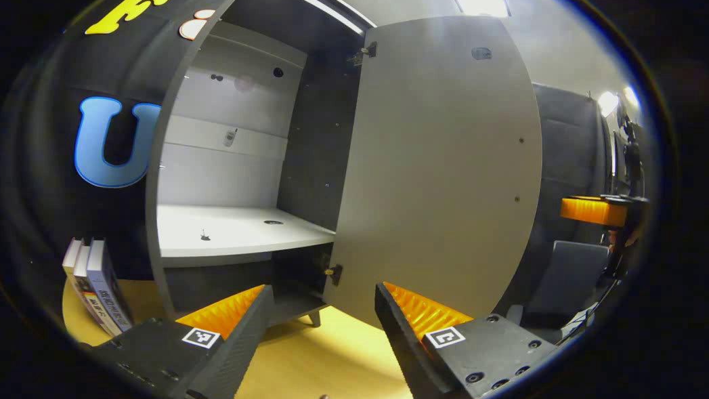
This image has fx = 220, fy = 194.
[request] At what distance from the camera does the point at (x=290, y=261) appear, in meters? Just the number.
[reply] 0.558
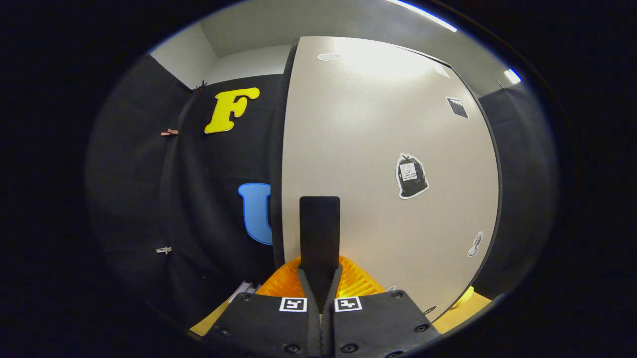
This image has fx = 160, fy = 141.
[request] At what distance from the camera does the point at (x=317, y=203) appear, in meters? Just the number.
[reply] 0.122
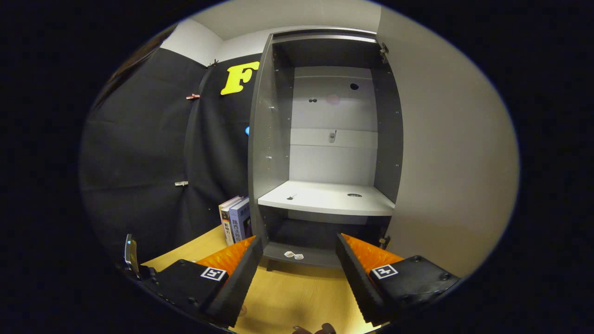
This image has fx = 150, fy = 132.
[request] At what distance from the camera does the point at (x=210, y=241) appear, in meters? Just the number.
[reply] 0.518
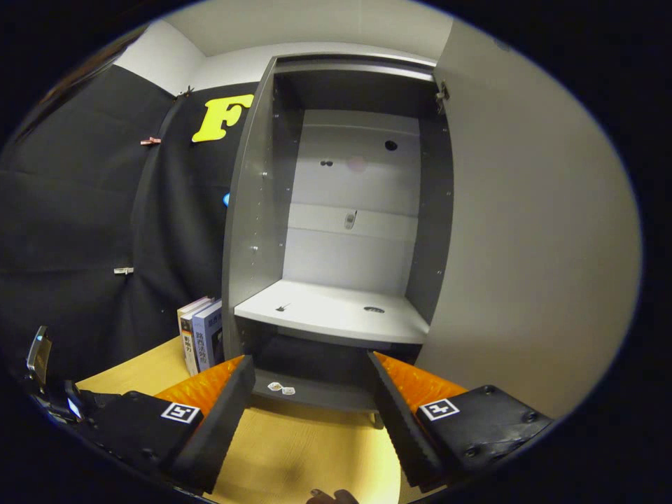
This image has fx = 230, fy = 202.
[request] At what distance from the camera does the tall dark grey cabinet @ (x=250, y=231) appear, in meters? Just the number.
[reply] 0.366
